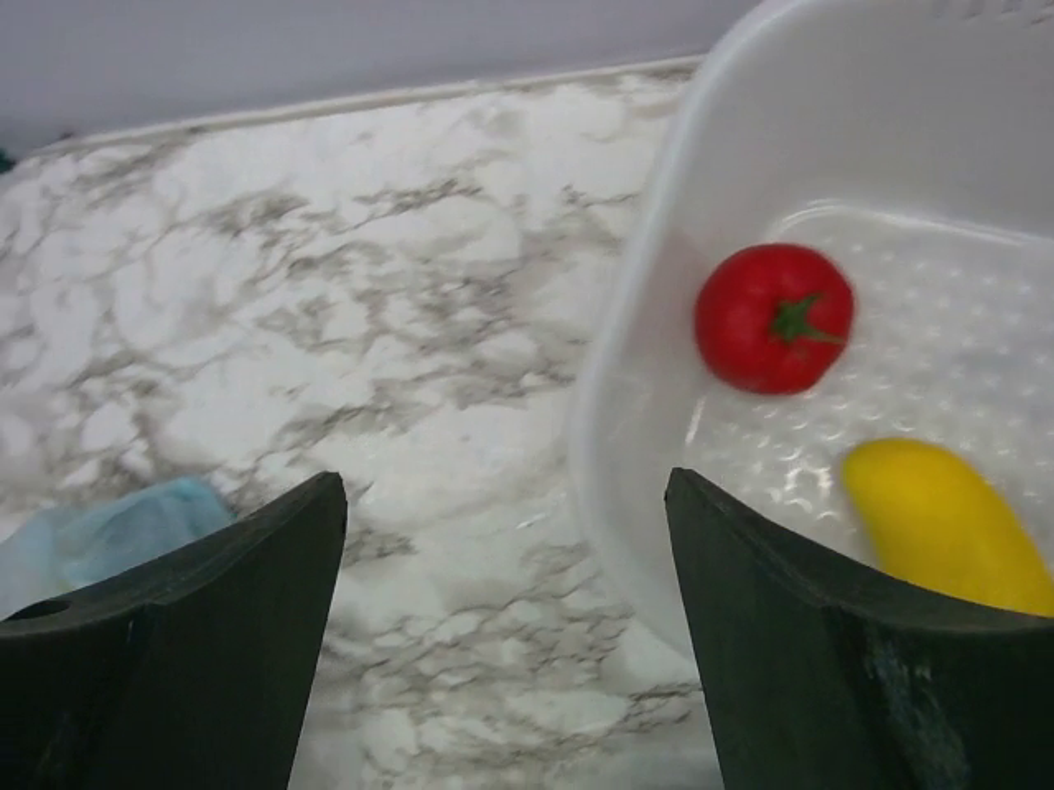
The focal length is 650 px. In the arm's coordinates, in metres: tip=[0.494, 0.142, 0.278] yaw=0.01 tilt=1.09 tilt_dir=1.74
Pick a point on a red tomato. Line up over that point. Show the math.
Red tomato: pixel (773, 318)
Spot straight below the gripper: (599, 500)
Gap right in the image ≈ 0.078 m
Gap up in the image ≈ 0.093 m
Image right, in the arm's axes = (cos(yaw), sin(yaw)) = (cos(0.01), sin(0.01)) = (1.000, 0.010)
Image up, in the arm's axes = (-sin(yaw), cos(yaw)) = (-0.010, 1.000)
Move = gap right × image right + gap up × image up = 0.078 × (1.000, 0.010) + 0.093 × (-0.010, 1.000) = (0.077, 0.094) m
Goal = tip + move = (0.494, 0.142) + (0.077, 0.094) = (0.571, 0.236) m
Length of the move = √(0.077² + 0.094²) = 0.122 m
Lined up already (within 0.02 m)? 0.122 ≥ 0.02, so no
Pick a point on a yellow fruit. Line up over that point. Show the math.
Yellow fruit: pixel (942, 524)
Spot straight below the gripper: (599, 500)
Gap right in the image ≈ 0.146 m
Gap up in the image ≈ -0.011 m
Image right, in the arm's axes = (cos(yaw), sin(yaw)) = (cos(0.01), sin(0.01)) = (1.000, 0.010)
Image up, in the arm's axes = (-sin(yaw), cos(yaw)) = (-0.010, 1.000)
Move = gap right × image right + gap up × image up = 0.146 × (1.000, 0.010) + (-0.011) × (-0.010, 1.000) = (0.146, -0.010) m
Goal = tip + move = (0.494, 0.142) + (0.146, -0.010) = (0.640, 0.132) m
Length of the move = √(0.146² + (-0.010)²) = 0.146 m
Lined up already (within 0.02 m)? 0.146 ≥ 0.02, so no
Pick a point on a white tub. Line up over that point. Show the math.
White tub: pixel (643, 379)
Spot straight below the gripper: (599, 500)
Gap right in the image ≈ 0.015 m
Gap up in the image ≈ 0.057 m
Image right, in the arm's axes = (cos(yaw), sin(yaw)) = (cos(0.01), sin(0.01)) = (1.000, 0.010)
Image up, in the arm's axes = (-sin(yaw), cos(yaw)) = (-0.010, 1.000)
Move = gap right × image right + gap up × image up = 0.015 × (1.000, 0.010) + 0.057 × (-0.010, 1.000) = (0.014, 0.057) m
Goal = tip + move = (0.494, 0.142) + (0.014, 0.057) = (0.508, 0.199) m
Length of the move = √(0.014² + 0.057²) = 0.059 m
Lined up already (within 0.02 m)? 0.059 ≥ 0.02, so no
